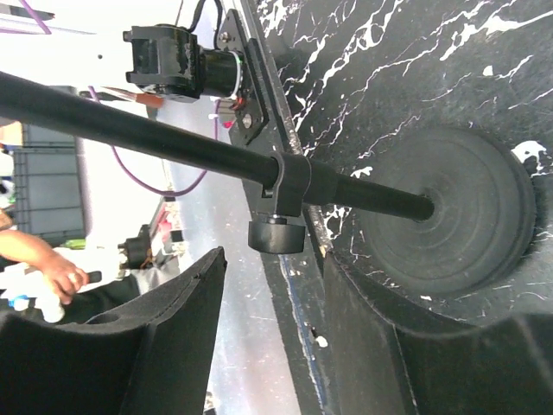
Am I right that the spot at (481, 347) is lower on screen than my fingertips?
Yes.
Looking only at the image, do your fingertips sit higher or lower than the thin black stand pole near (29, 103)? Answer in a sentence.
In the image, the fingertips appear lower than the thin black stand pole near (29, 103).
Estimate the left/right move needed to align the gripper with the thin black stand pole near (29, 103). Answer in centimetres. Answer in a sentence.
The lateral offset of the thin black stand pole near (29, 103) from the gripper fingertips is 6.8 centimeters left.
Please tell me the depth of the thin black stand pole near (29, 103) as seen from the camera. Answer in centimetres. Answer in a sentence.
Seen from the camera, the thin black stand pole near (29, 103) lies at a depth of 9.4 centimeters.
